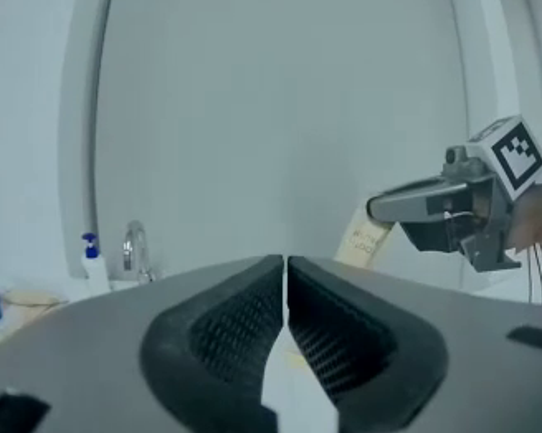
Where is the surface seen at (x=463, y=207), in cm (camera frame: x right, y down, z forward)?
(19.7, 0.2, 22.2)

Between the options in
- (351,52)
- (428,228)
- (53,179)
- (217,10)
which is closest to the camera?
(428,228)

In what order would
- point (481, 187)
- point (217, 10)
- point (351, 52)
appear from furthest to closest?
point (351, 52) > point (217, 10) > point (481, 187)

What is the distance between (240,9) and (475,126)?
3.686ft

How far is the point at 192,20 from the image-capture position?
62.7 centimetres

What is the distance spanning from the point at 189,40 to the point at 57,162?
0.54m

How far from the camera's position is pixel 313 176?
2.732 ft

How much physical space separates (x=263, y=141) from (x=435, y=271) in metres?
0.98

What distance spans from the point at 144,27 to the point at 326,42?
2.090 ft

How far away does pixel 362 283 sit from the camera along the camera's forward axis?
0.268 feet

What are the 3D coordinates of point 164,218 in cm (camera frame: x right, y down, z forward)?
(-33.6, 1.8, 78.0)

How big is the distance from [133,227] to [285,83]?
2.020ft

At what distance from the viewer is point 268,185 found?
812mm

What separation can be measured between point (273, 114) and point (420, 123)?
618 millimetres

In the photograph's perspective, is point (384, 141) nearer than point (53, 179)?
No

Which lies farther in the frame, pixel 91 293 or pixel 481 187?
pixel 91 293

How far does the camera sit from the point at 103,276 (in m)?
0.56

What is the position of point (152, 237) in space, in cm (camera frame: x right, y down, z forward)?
(-37.6, 7.9, 78.8)

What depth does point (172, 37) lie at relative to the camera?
0.63m

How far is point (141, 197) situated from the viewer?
0.75m

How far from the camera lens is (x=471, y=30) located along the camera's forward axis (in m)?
0.72

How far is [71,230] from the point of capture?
2.098 feet

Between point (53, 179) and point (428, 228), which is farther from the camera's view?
point (53, 179)
